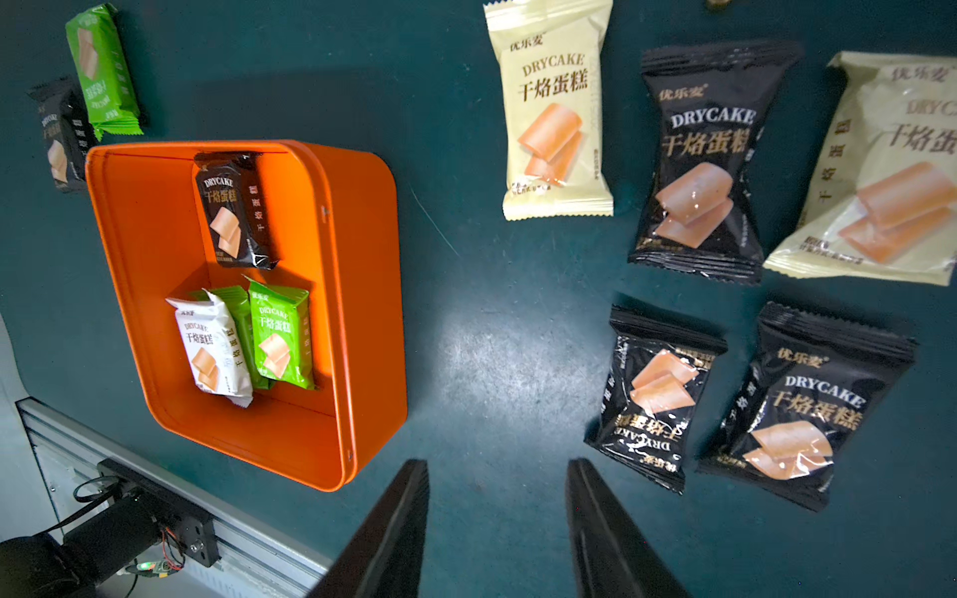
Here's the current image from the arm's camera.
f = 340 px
[request] What forward distance along the tool axis separates the fingertips from the orange storage box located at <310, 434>?
A: 2.1 inches B: 9.9 inches C: 4.6 inches D: 21.3 inches
[reply] C
[request] Looking at the image, how far left or right of the fingertips is the white cookie packet located at <207, 327>?
A: right by 8.1 inches B: left by 8.1 inches
[reply] B
[request] How far is it from the fingertips to the black cookie packet located at <825, 366>?
A: 3.2 inches B: 18.7 inches C: 10.4 inches D: 5.8 inches
[reply] D
[request] camera to the white cookie packet located at <207, 327> distance pls
A: 4.8 inches B: 9.5 inches C: 2.4 inches
[reply] B
